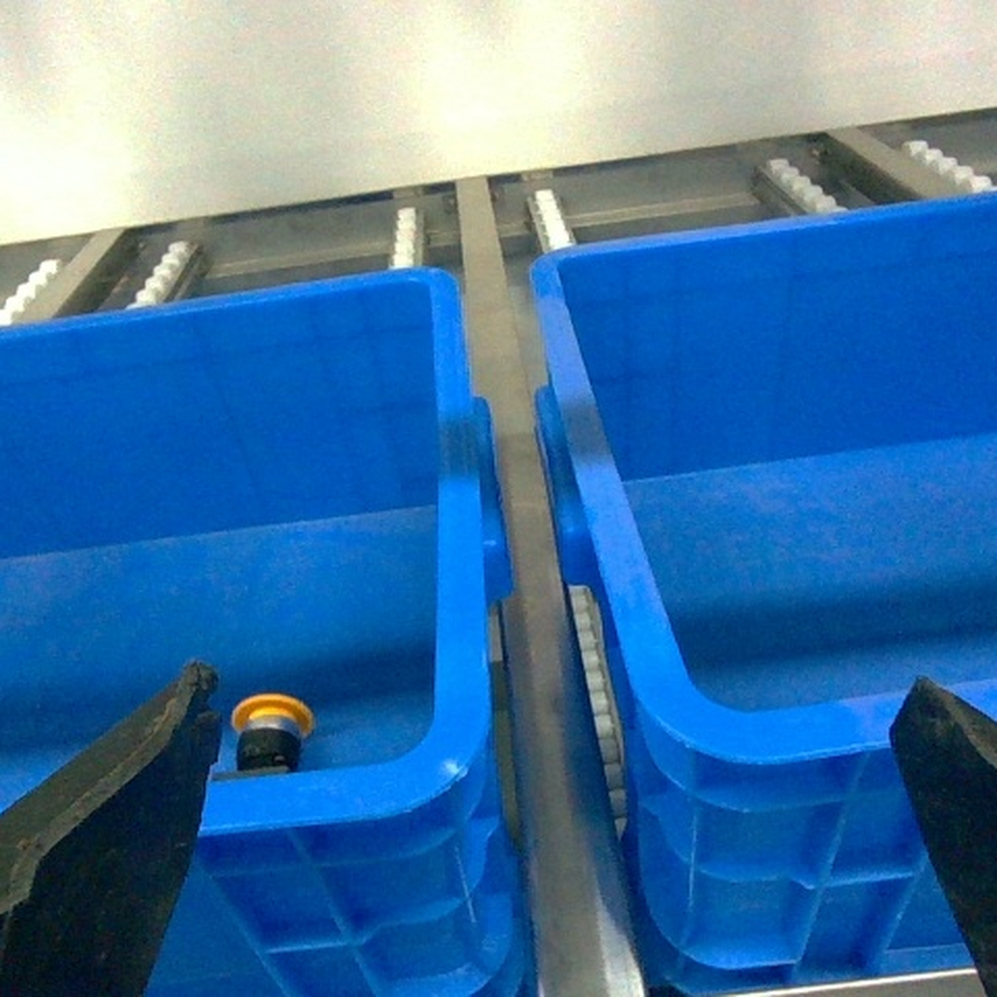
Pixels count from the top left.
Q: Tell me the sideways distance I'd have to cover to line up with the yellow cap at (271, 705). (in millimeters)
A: 115 mm left.
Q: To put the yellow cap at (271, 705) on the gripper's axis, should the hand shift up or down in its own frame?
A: Down.
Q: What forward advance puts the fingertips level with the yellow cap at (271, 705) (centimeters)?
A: 22.3 cm forward.
